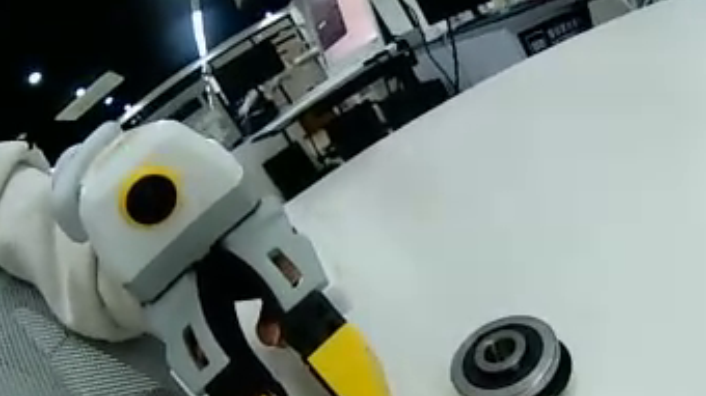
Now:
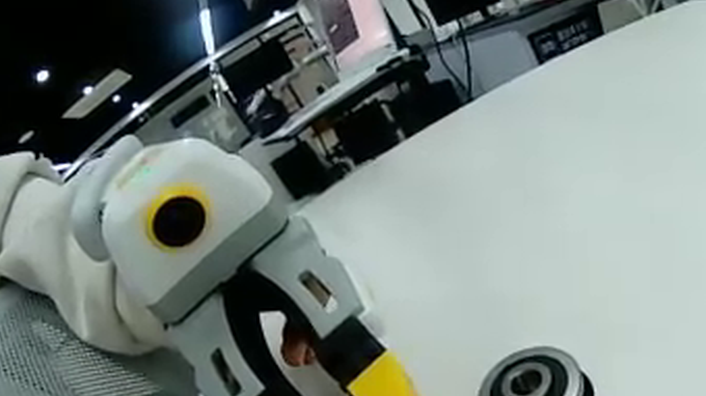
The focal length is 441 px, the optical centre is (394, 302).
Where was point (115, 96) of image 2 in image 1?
[107, 98]
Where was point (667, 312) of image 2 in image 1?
[647, 281]
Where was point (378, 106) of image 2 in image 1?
[370, 107]
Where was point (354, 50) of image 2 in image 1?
[342, 46]
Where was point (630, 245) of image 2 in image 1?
[609, 220]
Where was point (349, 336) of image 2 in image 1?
[312, 309]
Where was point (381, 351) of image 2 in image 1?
[341, 322]
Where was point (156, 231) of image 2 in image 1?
[130, 208]
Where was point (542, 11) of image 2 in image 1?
[533, 9]
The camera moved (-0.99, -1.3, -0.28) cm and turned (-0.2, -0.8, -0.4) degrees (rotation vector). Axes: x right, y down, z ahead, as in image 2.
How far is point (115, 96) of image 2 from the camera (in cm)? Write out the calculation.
Match in image 1: (107, 98)
Lens distortion: too large to triangulate
Estimated depth ≈ 400.7 cm
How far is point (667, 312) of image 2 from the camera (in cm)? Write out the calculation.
Match in image 1: (647, 281)
Lens distortion: too large to triangulate
Estimated depth ≈ 17.1 cm
